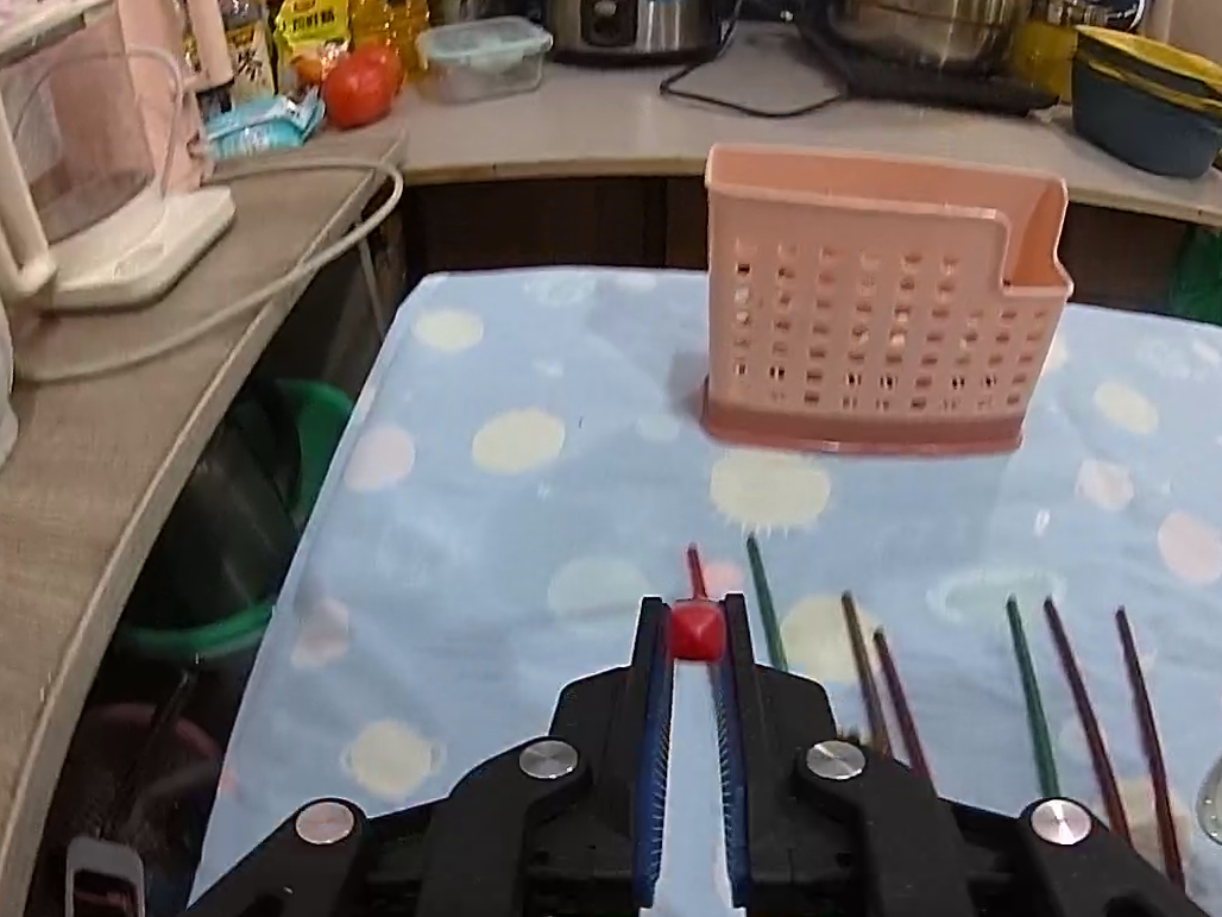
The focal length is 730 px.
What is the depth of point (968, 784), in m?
0.253
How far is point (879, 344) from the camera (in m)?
0.355
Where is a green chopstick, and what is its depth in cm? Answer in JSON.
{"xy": [1031, 688], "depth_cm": 28.1}
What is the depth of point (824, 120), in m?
0.738
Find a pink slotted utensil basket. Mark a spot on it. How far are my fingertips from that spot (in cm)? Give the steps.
Where the fingertips would meet: pixel (691, 616), depth ≈ 13.1 cm
Pink slotted utensil basket: pixel (884, 301), depth ≈ 33.7 cm
Ahead = object depth − fingertip depth = 33.7 − 13.1 = 20.6 cm
Right of the fingertips ≈ 9.2 cm
Down from the fingertips ≈ -9.4 cm
Distance = √(ahead² + right² + down²) = √(20.6² + 9.2² + (-9.4)²) = 24.4 cm
